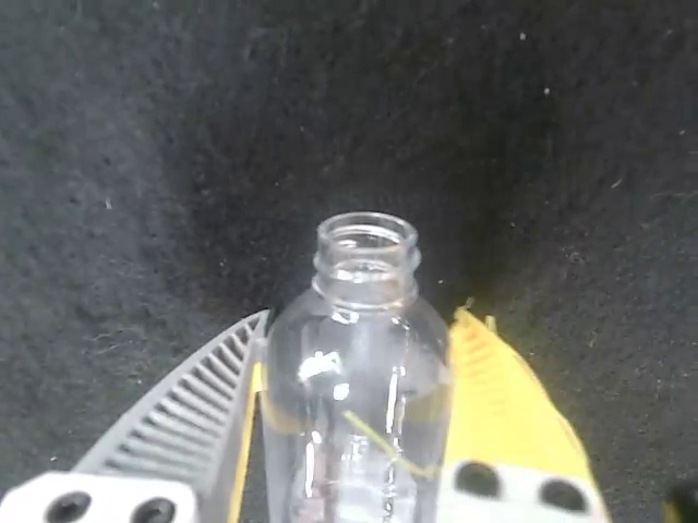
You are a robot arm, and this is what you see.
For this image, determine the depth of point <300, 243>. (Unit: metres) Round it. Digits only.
0.11

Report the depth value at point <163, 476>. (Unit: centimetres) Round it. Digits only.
8

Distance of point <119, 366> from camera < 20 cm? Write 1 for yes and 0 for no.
1

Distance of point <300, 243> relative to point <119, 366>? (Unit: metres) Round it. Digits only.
0.05

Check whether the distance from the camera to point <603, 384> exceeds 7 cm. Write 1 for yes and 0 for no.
1

